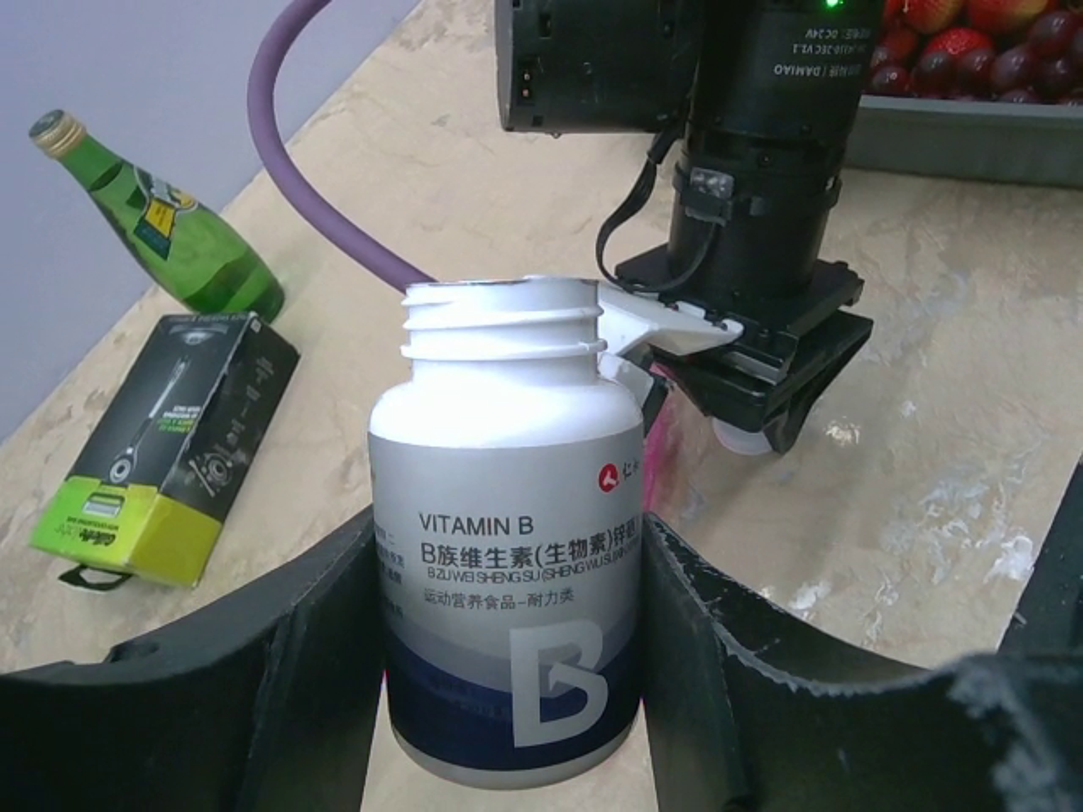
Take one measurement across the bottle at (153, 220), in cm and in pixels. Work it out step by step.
Physical size: about 5.3 cm
Edge pixels: (127, 247), (182, 192)
Size in the image = sqrt((182 - 127)^2 + (247 - 192)^2) = 78 px
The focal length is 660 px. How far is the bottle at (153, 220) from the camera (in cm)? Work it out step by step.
Distance from the camera = focal length * physical size / size in the image = 660 * 5.3 / 78 = 44.8 cm
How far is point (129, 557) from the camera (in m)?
0.383
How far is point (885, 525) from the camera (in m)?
0.303
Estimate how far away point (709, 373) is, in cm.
23.2
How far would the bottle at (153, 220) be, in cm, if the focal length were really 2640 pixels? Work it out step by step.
Distance from the camera = focal length * physical size / size in the image = 2640 * 5.3 / 78 = 179.4 cm
